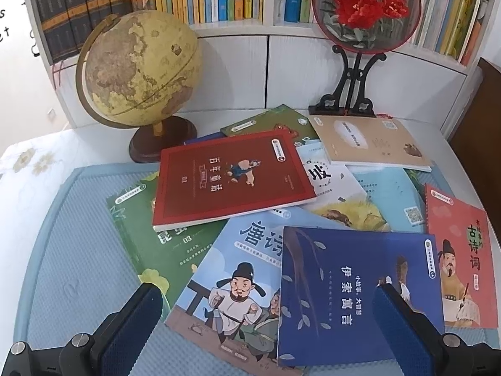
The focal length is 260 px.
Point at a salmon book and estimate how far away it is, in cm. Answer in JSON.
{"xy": [462, 263], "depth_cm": 31.7}
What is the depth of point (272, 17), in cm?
36.9
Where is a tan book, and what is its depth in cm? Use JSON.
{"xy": [369, 141], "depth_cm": 44.5}
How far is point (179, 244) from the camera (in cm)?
33.0
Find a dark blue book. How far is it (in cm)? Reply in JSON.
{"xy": [348, 297], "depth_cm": 28.4}
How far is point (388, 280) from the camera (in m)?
0.295
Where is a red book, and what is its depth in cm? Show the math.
Pixel: (226, 179)
Edges: (155, 191), (300, 162)
Apparent size = √((300 - 155)² + (191 - 162)²) = 148 px
True size ≈ 22.8 cm
Distance = focal length · true size / apparent size = 260 · 22.8 / 148 = 40.1 cm
